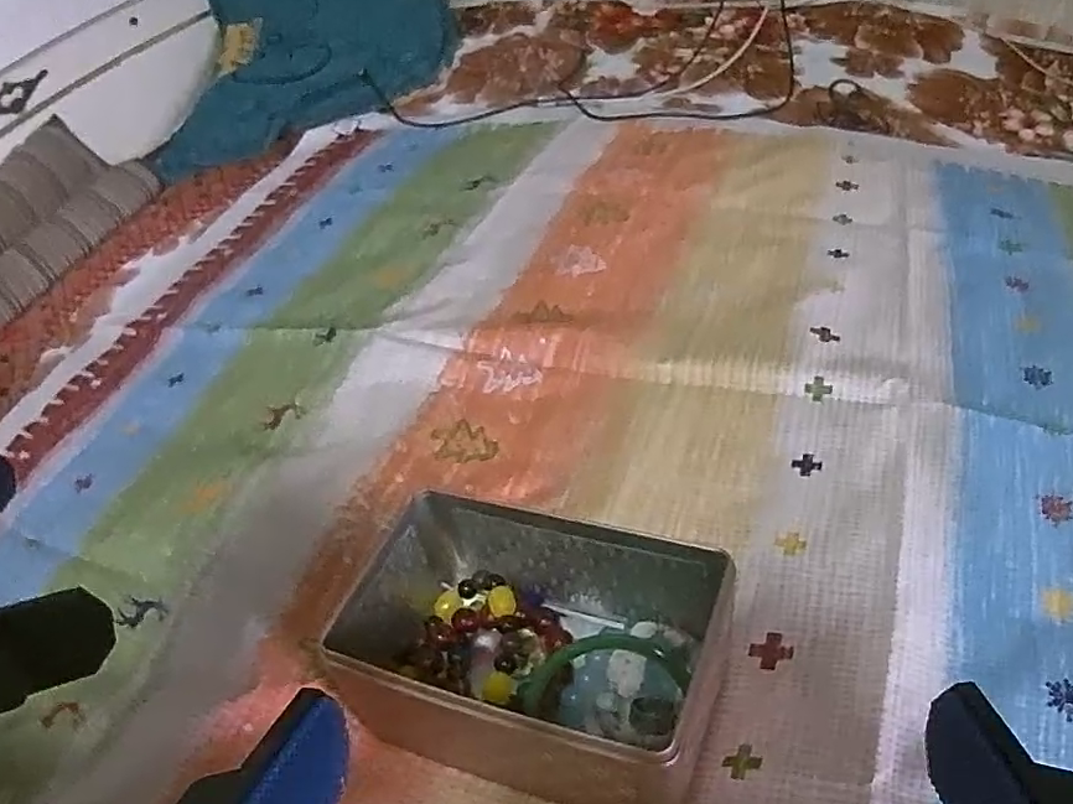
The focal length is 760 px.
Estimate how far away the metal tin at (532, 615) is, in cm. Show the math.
Actual span ≈ 10.7 cm
Opposite edges: (492, 779), (557, 518)
Span in the image = √((557 - 492)² + (779 - 518)²) = 269 px
Depth = focal length × actual span / span in the image = 760 × 10.7 / 269 = 30.2 cm
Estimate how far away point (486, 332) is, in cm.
49.4
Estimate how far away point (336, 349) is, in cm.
48.9
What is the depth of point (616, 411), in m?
0.438
